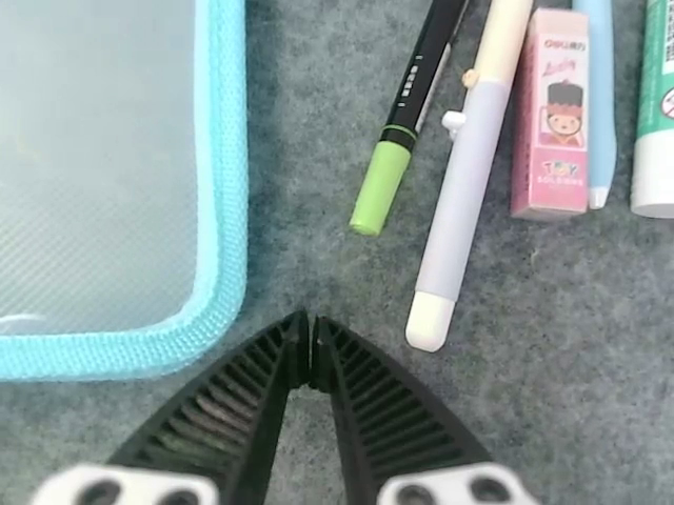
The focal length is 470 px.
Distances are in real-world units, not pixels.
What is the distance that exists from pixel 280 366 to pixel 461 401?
0.060m

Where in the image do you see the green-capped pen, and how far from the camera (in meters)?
[405, 126], 0.135 meters

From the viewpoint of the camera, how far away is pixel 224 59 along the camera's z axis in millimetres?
130

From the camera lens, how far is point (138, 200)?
13.8 centimetres

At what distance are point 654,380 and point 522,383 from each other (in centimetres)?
4.2

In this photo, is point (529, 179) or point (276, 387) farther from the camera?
point (529, 179)

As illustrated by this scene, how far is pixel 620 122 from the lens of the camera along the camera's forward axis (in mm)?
152

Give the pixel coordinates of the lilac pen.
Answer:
(463, 201)

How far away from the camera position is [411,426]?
0.294 feet

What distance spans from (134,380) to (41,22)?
4.31 inches

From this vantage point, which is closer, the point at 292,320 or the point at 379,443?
the point at 379,443

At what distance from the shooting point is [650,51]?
146 millimetres

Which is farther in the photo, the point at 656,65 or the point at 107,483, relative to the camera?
the point at 656,65

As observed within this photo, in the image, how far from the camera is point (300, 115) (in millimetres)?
145

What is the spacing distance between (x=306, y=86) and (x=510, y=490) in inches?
4.74

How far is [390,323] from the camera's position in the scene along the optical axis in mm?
140

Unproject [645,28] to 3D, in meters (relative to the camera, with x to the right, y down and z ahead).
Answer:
(0.095, -0.071, 0.151)

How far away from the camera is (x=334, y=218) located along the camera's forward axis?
0.142 meters

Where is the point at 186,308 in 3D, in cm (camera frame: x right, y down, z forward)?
(-4.2, 1.5, 12.5)
